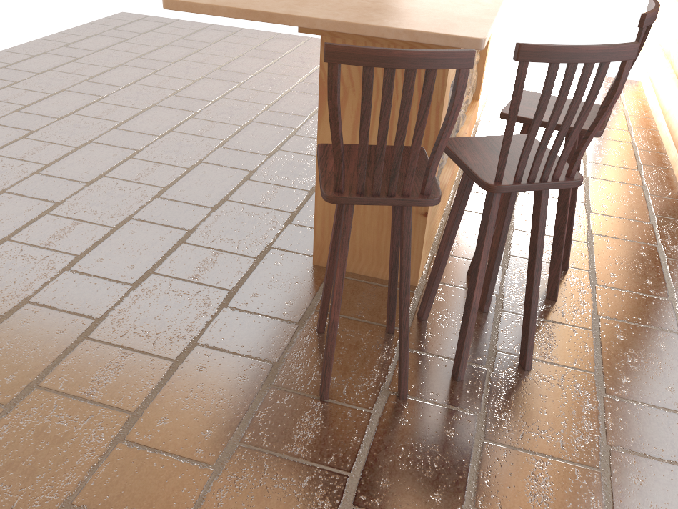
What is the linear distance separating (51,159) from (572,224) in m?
3.16

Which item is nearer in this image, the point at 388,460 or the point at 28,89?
the point at 388,460

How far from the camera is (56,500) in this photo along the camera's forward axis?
1975mm

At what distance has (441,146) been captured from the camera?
74.1 inches

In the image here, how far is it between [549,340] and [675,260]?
45.4 inches

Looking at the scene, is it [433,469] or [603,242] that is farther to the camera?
[603,242]

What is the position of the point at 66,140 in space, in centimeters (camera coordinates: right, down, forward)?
(-185, -77, 433)

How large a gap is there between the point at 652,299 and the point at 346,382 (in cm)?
164

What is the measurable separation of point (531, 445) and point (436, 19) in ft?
5.16

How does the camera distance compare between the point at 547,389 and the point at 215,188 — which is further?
the point at 215,188

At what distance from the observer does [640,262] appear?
3375mm

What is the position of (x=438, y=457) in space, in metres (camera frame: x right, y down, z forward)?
(0.35, 0.70, 2.19)

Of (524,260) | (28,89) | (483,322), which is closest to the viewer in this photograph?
(483,322)

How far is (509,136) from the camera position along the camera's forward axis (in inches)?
78.1

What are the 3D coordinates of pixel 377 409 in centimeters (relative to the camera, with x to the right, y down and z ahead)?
(14, 58, 237)

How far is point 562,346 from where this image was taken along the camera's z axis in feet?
8.99

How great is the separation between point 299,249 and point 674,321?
184 cm

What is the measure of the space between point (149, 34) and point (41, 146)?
10.1ft

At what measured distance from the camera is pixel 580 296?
3071mm

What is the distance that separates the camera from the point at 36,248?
10.4ft

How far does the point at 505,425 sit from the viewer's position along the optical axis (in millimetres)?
2333

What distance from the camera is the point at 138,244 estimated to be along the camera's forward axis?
10.7 feet

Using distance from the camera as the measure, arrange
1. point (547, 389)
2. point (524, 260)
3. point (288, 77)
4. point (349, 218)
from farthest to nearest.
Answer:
point (288, 77) → point (524, 260) → point (547, 389) → point (349, 218)
